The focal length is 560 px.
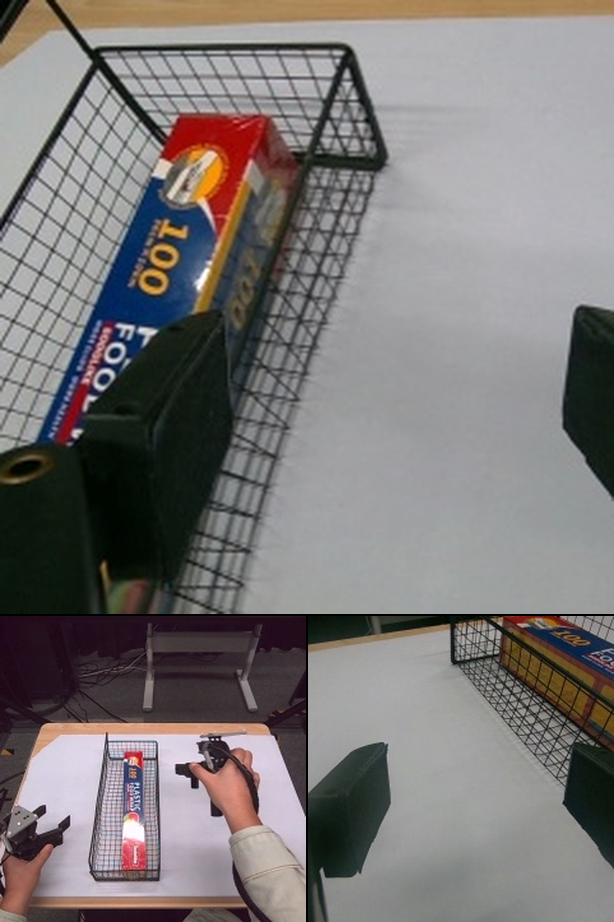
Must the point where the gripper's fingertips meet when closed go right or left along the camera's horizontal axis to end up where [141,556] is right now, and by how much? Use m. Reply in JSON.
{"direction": "left", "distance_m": 0.038}

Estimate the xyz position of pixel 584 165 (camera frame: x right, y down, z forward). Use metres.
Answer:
(0.135, -0.069, 0.260)

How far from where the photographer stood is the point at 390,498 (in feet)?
0.754

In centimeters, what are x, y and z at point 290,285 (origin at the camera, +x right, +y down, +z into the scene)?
(-0.8, -1.1, 28.7)

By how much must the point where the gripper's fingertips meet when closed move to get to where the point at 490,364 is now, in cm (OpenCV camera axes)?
(6.2, 1.9, 12.6)

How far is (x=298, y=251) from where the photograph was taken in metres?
0.297

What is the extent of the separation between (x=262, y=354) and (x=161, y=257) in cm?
6.9

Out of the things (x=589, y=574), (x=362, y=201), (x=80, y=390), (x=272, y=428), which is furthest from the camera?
(x=362, y=201)

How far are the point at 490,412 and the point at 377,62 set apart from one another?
0.221 m

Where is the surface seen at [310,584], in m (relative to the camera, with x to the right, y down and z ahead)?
(0.002, 0.114, 0.227)

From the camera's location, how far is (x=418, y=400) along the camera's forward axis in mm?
242

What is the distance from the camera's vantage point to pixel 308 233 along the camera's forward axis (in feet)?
0.988

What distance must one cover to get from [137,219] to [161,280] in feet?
0.129

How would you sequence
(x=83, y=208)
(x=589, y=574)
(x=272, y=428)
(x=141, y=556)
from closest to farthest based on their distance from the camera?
1. (x=141, y=556)
2. (x=589, y=574)
3. (x=272, y=428)
4. (x=83, y=208)

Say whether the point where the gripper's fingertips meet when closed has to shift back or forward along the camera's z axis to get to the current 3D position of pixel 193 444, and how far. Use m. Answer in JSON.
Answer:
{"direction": "back", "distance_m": 0.034}

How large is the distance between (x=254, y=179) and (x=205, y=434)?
189 millimetres

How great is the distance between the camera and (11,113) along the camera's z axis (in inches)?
17.07

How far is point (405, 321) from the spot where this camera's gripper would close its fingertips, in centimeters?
15.1

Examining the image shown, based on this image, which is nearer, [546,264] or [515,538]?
[515,538]

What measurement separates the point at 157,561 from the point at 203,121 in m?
0.240

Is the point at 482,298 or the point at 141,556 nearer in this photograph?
the point at 141,556

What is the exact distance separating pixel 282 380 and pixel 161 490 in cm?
20.2

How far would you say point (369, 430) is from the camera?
24.4cm

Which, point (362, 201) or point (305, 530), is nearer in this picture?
point (305, 530)

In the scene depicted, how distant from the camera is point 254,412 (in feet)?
0.879

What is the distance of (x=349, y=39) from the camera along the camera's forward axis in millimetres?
348

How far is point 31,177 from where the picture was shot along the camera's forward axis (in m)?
0.272
